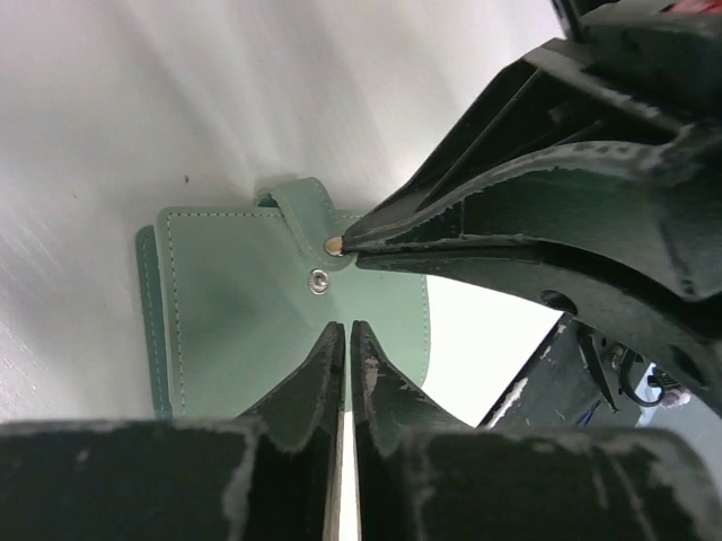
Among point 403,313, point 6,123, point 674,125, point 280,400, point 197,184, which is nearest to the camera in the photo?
point 674,125

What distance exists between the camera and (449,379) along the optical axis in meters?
0.232

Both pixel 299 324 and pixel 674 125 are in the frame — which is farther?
pixel 299 324

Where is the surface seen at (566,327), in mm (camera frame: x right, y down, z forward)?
(122, 34, 289)

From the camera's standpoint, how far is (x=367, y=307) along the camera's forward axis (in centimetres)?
18.7

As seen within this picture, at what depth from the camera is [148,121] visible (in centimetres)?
14.9

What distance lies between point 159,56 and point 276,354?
0.103 meters

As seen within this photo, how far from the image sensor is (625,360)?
12.44 inches

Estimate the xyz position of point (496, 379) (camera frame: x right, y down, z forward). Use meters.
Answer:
(0.070, 0.057, 0.253)

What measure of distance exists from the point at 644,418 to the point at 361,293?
0.920 ft

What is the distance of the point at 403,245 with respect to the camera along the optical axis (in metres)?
0.140

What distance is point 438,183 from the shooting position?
14.0 centimetres

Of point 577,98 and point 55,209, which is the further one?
point 55,209

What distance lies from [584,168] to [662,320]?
0.029m

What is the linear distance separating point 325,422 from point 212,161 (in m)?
0.112

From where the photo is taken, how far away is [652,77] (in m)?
0.075

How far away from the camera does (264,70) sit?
172 millimetres

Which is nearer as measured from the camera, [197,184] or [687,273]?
[687,273]

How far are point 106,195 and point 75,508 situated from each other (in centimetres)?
13.2

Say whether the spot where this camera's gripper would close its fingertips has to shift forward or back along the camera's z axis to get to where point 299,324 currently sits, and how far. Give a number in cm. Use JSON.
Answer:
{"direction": "forward", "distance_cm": 2.4}

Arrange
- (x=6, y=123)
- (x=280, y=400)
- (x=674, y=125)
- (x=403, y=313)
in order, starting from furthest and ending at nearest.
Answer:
(x=403, y=313) → (x=6, y=123) → (x=280, y=400) → (x=674, y=125)

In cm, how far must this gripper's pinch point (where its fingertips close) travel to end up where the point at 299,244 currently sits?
3.9

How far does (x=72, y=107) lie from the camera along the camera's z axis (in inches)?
5.38

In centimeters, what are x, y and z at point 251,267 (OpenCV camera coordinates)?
(-3.7, -0.1, 16.1)

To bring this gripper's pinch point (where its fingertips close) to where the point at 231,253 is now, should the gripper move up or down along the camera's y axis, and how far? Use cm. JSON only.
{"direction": "up", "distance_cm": 2.5}

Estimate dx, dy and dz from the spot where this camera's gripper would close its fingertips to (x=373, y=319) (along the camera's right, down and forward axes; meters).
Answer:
(0.009, 0.000, 0.040)
